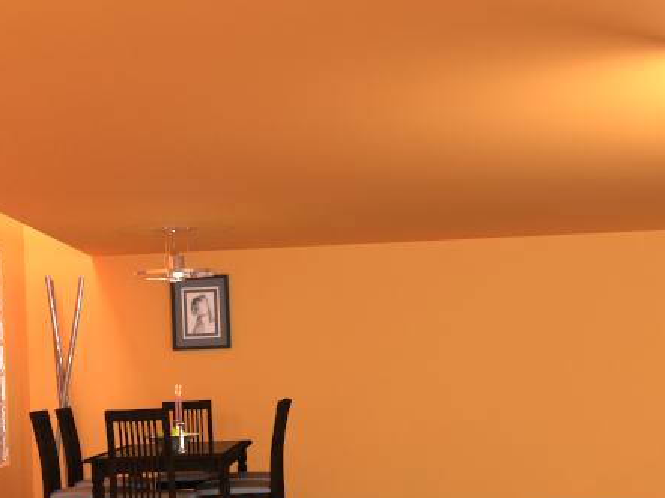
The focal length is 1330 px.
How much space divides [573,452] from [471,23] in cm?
543

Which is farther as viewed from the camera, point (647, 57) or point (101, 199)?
point (101, 199)

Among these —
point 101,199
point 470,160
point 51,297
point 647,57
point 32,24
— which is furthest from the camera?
point 51,297

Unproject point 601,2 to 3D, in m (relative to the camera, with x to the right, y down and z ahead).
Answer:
(0.60, -0.54, 3.06)

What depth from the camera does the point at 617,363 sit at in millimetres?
8232

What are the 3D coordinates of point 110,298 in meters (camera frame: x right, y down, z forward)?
(-1.38, 0.31, 8.28)

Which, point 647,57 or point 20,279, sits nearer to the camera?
point 647,57

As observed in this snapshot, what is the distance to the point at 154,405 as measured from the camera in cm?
821

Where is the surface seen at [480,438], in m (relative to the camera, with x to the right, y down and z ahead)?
(0.91, 1.17, 8.19)

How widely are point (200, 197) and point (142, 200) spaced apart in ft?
0.86

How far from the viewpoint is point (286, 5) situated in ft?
9.67

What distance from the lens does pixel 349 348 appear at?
8.24 m

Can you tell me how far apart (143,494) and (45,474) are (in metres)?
0.70

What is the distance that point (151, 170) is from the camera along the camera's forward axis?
5086mm

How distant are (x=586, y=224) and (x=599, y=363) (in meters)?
0.96

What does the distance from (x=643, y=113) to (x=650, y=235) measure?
402cm

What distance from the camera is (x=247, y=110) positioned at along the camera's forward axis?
405 centimetres

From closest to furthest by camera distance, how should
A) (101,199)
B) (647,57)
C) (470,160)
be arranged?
(647,57)
(470,160)
(101,199)

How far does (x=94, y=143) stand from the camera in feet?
14.7

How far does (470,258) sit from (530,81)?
4481 mm

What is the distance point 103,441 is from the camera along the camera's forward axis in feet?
26.9

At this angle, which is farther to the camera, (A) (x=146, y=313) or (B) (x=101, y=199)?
(A) (x=146, y=313)

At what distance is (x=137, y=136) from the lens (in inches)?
172
